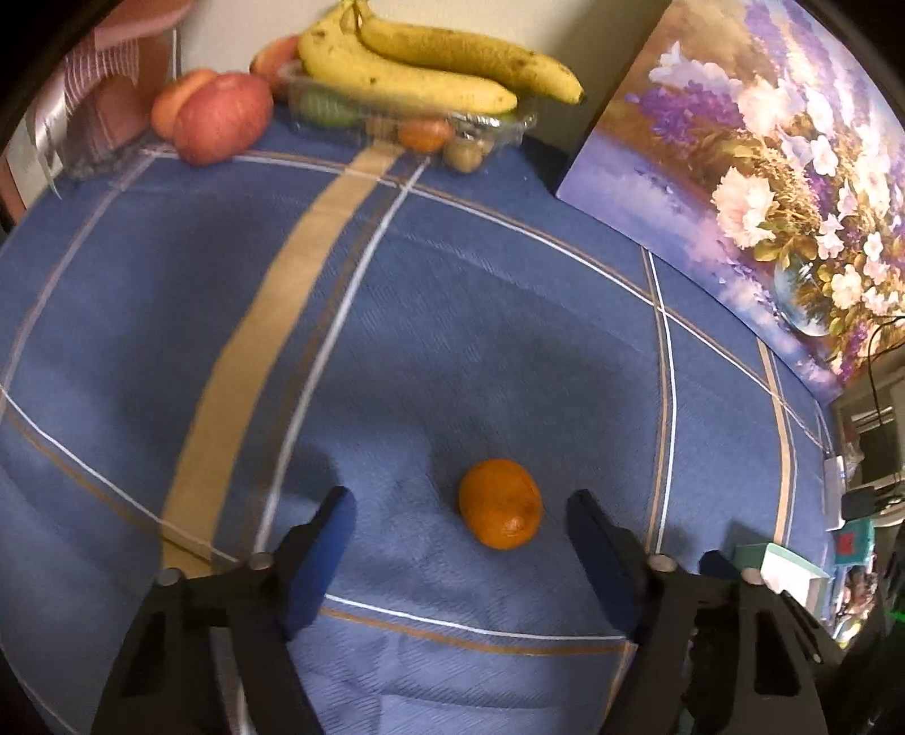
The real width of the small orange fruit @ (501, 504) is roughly 3.0 centimetres.
